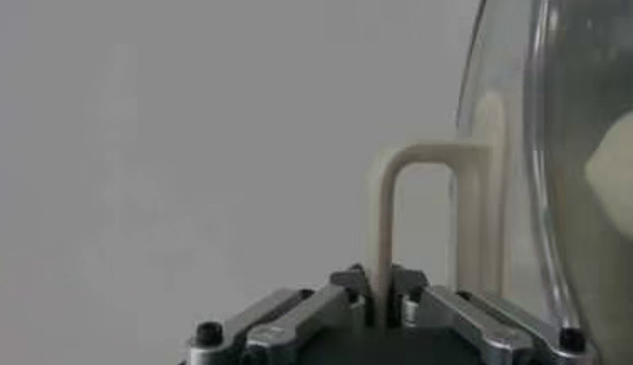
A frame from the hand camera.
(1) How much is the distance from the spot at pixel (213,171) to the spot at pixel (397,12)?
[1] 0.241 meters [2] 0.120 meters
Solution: 1
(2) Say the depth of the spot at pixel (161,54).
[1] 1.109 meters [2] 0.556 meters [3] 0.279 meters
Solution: 2
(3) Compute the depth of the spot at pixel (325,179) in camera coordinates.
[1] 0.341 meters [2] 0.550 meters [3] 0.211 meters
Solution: 2
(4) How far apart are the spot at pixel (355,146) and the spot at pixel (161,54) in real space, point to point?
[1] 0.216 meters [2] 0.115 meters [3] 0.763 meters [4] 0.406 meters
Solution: 1
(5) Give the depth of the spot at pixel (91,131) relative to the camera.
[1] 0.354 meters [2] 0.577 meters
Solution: 2
